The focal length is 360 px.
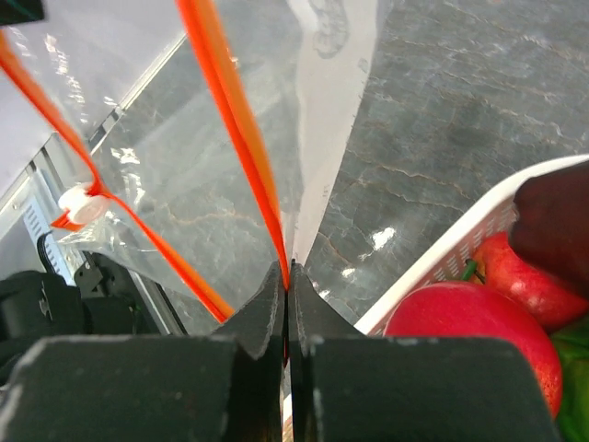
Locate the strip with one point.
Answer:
[235,128]

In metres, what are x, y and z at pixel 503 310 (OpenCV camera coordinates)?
(0.094, 0.040, 0.159)

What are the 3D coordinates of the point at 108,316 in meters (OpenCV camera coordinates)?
(-0.190, 0.097, 0.367)

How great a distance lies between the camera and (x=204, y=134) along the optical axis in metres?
0.42

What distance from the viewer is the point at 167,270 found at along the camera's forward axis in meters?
0.41

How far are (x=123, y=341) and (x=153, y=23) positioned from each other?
570 millimetres

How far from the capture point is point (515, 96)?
294 mm

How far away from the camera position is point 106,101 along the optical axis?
1.687ft

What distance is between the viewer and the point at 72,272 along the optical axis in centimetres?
46.5

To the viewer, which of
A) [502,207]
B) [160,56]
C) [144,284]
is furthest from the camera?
[160,56]

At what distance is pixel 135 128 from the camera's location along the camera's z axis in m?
0.47

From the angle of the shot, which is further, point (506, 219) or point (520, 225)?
point (506, 219)

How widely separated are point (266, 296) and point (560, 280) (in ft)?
0.51

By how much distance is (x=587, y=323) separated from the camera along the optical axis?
18.7 cm

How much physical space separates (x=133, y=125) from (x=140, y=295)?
0.719 ft

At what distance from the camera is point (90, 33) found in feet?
1.51

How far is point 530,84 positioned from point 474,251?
159 mm

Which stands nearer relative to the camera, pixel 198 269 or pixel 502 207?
pixel 502 207
